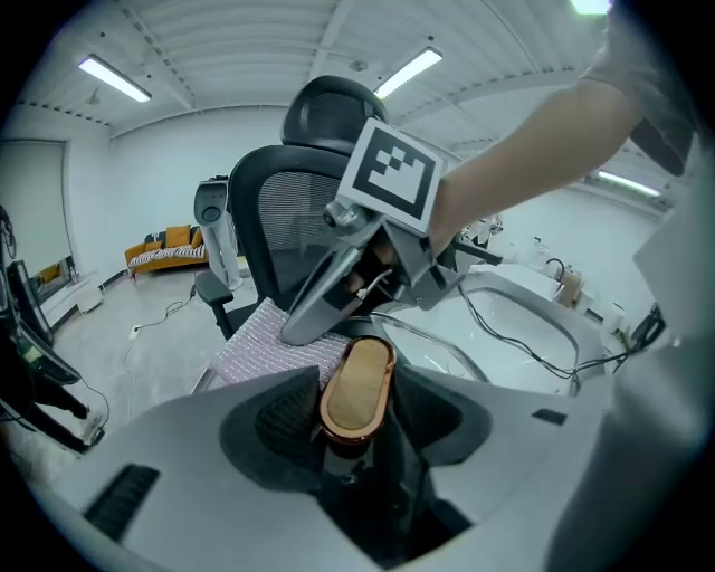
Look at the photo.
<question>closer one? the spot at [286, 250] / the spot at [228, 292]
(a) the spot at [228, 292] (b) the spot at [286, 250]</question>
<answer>b</answer>
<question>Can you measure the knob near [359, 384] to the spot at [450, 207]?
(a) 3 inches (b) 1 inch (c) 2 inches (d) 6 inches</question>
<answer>d</answer>
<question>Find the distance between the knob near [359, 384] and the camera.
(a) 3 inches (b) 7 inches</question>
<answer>a</answer>
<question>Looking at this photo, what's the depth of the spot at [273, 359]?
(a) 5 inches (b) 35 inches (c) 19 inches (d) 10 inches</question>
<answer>a</answer>
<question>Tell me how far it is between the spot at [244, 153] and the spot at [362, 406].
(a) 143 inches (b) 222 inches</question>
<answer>a</answer>
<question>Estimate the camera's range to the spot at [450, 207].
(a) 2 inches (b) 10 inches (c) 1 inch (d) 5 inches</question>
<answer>d</answer>
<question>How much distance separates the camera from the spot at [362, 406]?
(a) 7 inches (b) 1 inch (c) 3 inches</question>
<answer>c</answer>
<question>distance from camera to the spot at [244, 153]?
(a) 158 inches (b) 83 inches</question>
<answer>b</answer>
